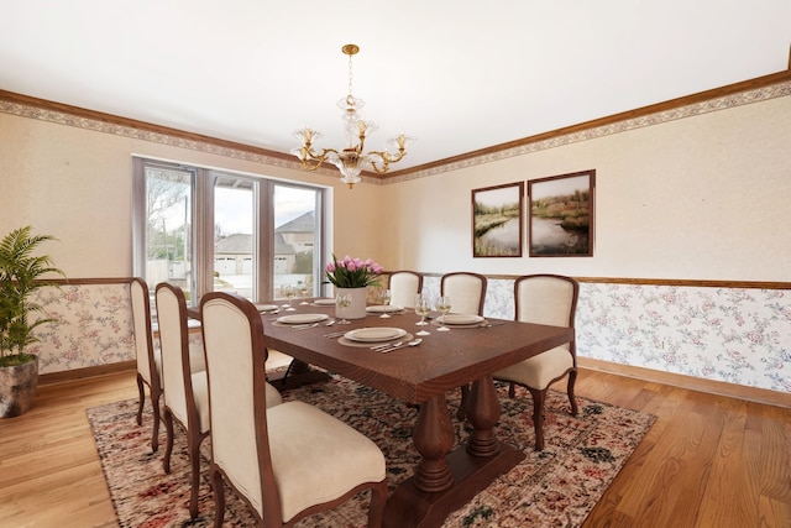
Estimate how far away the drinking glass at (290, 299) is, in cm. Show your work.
Endpoints: (290, 285), (291, 311)
True span: about 19.0 cm
Span in the image = sqrt((291 - 290)^2 + (311 - 285)^2) = 26 px
Focal length: about 360 px
Depth = focal length * true span / span in the image = 360 * 19.0 / 26 = 263.1 cm
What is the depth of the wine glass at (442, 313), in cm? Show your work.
Endpoints: (443, 296), (443, 330)
True span: about 17.6 cm
Span in the image = 330 - 296 = 34 px
Depth = focal length * true span / span in the image = 360 * 17.6 / 34 = 186.4 cm
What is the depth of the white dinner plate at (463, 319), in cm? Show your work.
Endpoints: (437, 318), (483, 320)
True span: about 26.2 cm
Span in the image = sqrt((483 - 437)^2 + (320 - 318)^2) = 46 px
Depth = focal length * true span / span in the image = 360 * 26.2 / 46 = 205.0 cm
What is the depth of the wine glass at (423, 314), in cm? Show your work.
Endpoints: (422, 293), (422, 335)
True span: about 22.1 cm
Span in the image = 335 - 293 = 42 px
Depth = focal length * true span / span in the image = 360 * 22.1 / 42 = 189.4 cm
